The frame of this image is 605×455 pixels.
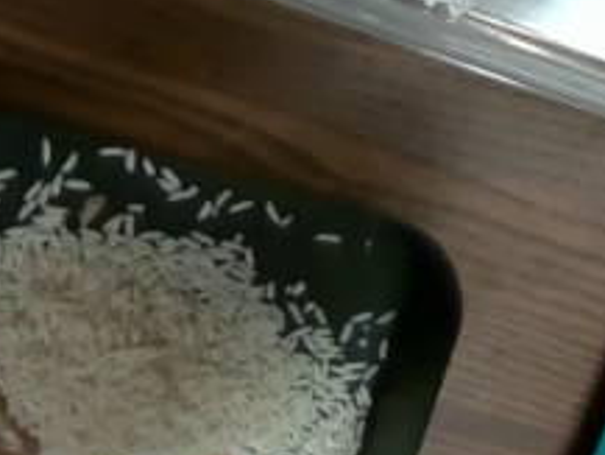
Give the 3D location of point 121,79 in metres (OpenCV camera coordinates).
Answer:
(-0.047, -0.040, 0.263)

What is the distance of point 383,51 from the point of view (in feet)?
0.843

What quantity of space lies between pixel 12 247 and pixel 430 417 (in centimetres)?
12.2

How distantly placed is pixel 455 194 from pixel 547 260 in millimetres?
35

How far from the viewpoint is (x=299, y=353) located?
0.898ft

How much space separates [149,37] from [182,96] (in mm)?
18

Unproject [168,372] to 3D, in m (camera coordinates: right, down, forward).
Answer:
(-0.035, 0.041, 0.275)

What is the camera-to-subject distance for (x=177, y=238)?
0.268 metres

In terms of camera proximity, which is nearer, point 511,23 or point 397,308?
point 511,23

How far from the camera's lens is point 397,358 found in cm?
27.3

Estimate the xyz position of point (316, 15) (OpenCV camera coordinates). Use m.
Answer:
(0.004, -0.059, 0.256)

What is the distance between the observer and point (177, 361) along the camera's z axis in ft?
0.900

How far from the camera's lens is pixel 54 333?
274mm

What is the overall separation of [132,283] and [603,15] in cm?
15.2

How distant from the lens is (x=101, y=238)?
0.268 m

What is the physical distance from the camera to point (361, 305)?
271 millimetres

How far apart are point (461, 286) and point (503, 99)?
5.8cm

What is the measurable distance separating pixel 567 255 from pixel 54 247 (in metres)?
0.144

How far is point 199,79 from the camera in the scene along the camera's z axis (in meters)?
0.262

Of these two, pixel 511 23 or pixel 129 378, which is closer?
pixel 511 23
